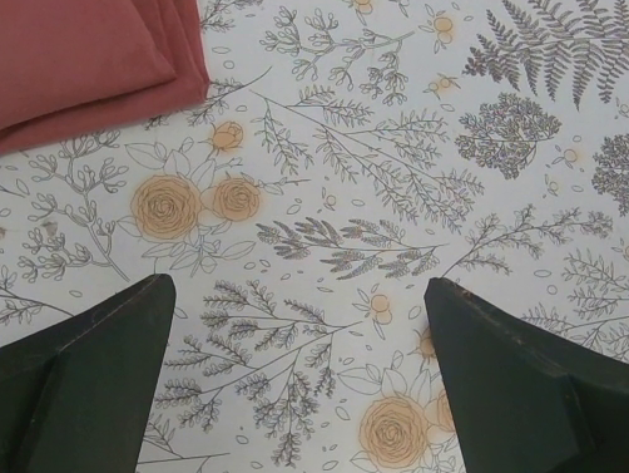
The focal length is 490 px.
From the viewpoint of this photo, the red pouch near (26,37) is 259 mm away.
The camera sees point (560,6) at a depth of 347 mm.
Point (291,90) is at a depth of 308 mm.
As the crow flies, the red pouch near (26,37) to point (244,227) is 157 mm.
